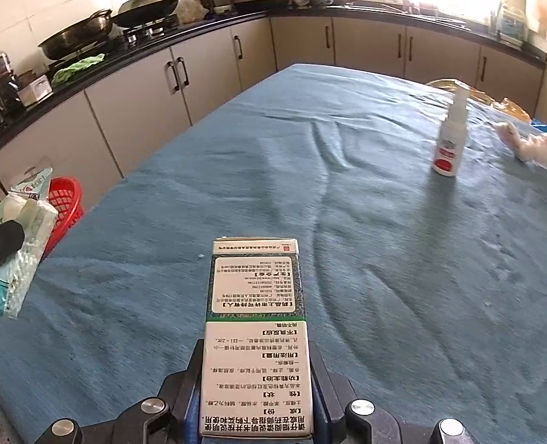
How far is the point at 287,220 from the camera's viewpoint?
0.792 ft

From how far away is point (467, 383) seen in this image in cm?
13.5

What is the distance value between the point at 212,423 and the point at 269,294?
0.05 m

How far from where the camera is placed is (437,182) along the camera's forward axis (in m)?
0.27

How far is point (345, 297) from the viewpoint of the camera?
0.613 feet

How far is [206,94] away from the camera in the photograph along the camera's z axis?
1231 millimetres

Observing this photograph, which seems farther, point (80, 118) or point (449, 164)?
point (80, 118)

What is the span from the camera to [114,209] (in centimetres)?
27.4

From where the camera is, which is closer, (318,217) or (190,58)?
(318,217)

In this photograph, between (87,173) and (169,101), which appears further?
(169,101)

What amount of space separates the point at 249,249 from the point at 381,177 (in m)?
0.20

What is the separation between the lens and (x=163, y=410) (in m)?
0.07

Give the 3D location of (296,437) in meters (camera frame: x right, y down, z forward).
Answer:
(0.007, 0.061, 0.070)

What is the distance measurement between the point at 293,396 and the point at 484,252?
0.698ft

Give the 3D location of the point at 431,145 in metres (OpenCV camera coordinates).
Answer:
(0.189, -0.098, 0.322)

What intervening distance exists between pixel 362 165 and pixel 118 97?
0.90 m

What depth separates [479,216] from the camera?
0.23 m

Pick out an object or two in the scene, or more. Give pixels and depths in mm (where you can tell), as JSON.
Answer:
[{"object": "crumpled tissue", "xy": [531, 144]}, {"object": "green-and-white medicine box", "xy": [257, 324], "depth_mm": 95}, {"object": "white spray bottle", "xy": [450, 137], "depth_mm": 251}]
